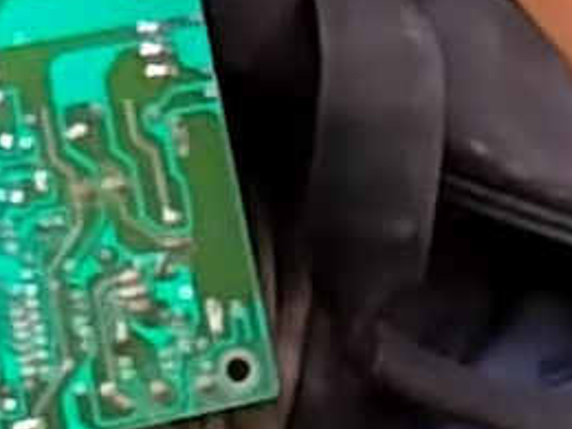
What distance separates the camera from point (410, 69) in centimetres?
43.4

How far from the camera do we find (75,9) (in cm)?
38.0

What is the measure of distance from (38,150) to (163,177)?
28 mm

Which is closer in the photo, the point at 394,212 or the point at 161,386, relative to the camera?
the point at 161,386

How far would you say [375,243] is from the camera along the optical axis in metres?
0.45

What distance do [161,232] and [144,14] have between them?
48 mm

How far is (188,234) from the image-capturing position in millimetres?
384

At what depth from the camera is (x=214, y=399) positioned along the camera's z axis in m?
0.38

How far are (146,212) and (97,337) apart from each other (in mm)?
29

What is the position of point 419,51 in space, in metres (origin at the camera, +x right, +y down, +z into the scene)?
(0.034, -0.041, 0.437)

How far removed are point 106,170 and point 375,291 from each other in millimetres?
100

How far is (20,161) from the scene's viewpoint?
37.6 cm

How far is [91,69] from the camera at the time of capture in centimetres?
37.9

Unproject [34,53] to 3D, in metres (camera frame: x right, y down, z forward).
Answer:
(-0.055, -0.035, 0.377)

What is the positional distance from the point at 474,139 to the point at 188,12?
10.9cm

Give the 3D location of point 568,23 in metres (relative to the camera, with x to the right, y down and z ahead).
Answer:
(0.049, -0.033, 0.298)

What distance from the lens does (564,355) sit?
1.804 ft

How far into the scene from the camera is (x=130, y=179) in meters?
0.38
